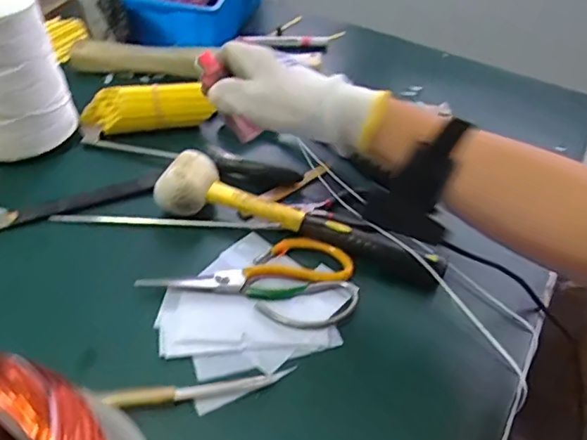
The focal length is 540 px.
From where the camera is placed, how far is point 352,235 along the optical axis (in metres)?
0.512

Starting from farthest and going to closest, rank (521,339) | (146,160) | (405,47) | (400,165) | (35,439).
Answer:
(405,47) > (146,160) > (521,339) > (400,165) > (35,439)

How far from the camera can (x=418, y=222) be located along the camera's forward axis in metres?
0.441

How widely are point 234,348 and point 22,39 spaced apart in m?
0.361

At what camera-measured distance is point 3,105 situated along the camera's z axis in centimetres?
54.2

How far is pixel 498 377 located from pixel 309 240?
7.88 inches

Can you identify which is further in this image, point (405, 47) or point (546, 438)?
point (546, 438)

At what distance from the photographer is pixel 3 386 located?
0.197 metres

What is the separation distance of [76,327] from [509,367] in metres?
0.358

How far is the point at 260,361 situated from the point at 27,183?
0.325m

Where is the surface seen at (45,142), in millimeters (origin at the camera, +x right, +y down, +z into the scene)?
(-269, -84, 587)

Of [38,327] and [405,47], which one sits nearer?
[38,327]

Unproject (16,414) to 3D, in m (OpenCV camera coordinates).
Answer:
(-0.098, 0.069, 0.192)

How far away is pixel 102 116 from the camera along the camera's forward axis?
627mm

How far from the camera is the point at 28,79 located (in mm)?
538

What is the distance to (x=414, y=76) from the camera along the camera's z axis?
91.7cm

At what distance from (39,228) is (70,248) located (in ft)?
0.139

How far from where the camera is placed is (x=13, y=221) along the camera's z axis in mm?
508

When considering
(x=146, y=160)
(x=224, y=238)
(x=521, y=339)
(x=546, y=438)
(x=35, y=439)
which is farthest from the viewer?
(x=546, y=438)

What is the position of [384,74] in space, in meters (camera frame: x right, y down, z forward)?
(0.159, -0.255, 0.945)

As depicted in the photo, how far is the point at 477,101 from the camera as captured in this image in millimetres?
906

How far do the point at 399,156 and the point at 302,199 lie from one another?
19.3 centimetres

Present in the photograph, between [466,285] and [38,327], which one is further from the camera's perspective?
[466,285]
